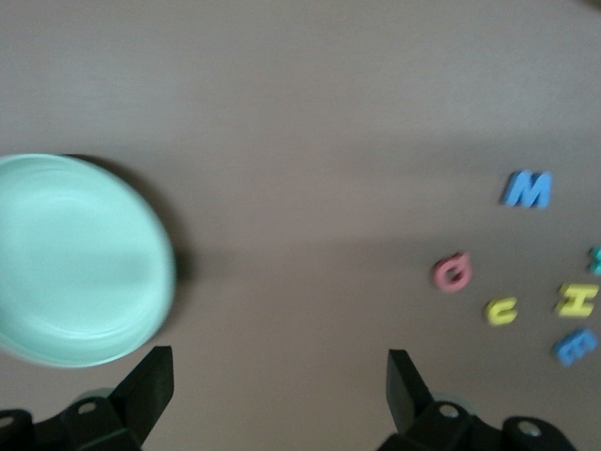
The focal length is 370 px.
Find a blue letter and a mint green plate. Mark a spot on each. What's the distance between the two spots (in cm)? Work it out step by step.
Blue letter: pixel (529, 188), depth ~ 33.0 cm
Mint green plate: pixel (88, 267), depth ~ 34.4 cm
Gap across the image ~ 41.7 cm
Depth gap = 34.4 - 33.0 = 1.4 cm
Straight-line distance = sqrt(gap across the image**2 + depth gap**2) = sqrt(41.7**2 + 1.4**2) = 41.7 cm
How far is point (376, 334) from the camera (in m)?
0.375
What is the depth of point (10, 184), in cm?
31.3
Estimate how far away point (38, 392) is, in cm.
38.5
